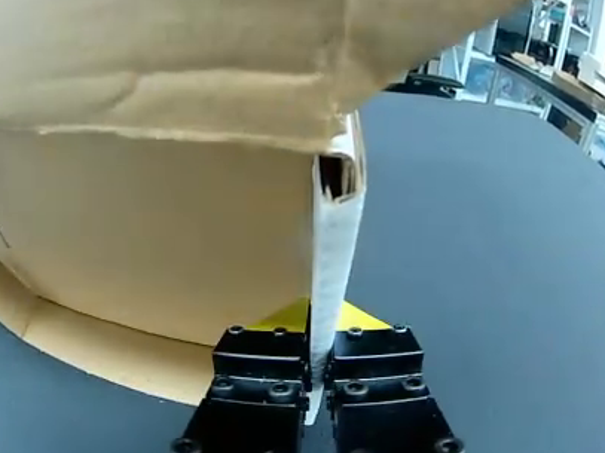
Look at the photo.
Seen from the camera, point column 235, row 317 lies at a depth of 135 millimetres.
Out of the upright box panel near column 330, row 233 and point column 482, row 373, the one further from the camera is point column 482, row 373.
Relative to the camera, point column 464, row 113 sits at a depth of 431 millimetres.
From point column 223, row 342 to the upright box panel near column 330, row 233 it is 48 millimetres.
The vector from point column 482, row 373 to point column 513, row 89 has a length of 3100 millimetres.
